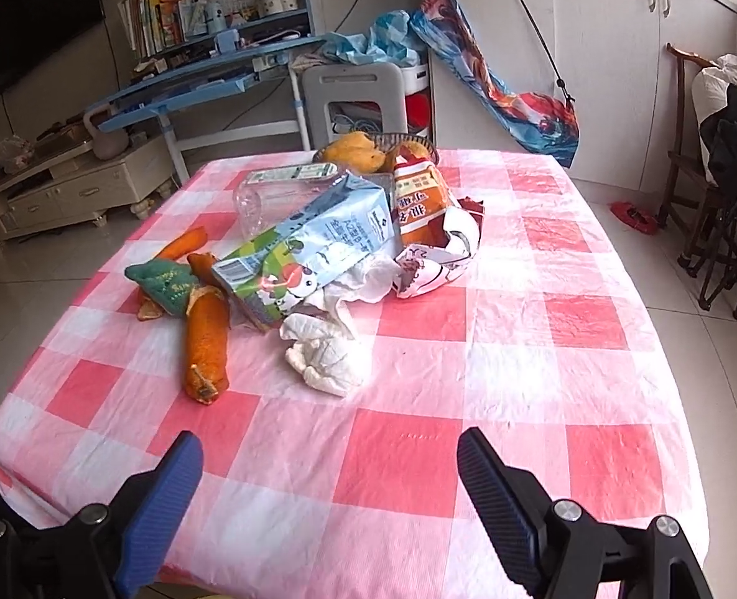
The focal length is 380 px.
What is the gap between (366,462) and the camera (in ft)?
0.551

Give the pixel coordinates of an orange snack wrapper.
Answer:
(421, 202)

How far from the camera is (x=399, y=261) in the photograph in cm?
23.1

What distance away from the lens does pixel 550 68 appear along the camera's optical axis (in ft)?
2.982

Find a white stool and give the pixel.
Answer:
[356,96]

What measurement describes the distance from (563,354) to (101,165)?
5.471 feet

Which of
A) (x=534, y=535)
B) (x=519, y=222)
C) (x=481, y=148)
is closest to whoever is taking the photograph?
(x=534, y=535)

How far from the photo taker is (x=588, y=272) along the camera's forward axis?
26.0cm

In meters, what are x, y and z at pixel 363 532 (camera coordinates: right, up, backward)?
(0.000, -0.098, -0.141)

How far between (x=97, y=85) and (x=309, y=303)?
196.0cm

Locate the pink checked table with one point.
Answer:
[393, 448]

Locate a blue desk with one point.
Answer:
(201,83)

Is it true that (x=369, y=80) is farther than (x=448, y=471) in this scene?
Yes

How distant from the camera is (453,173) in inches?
15.89

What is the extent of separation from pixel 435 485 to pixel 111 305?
0.294 metres

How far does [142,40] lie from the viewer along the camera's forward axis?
3.316ft

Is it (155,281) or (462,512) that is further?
(155,281)

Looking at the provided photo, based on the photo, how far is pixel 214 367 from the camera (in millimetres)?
205

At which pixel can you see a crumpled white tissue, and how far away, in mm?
(324, 357), 201 mm

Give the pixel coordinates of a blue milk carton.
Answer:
(306, 249)

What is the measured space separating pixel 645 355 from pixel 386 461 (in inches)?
6.92

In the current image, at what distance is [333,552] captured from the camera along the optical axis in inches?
5.28

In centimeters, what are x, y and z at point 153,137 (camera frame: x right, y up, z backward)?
(-87.8, 71.2, -132.5)
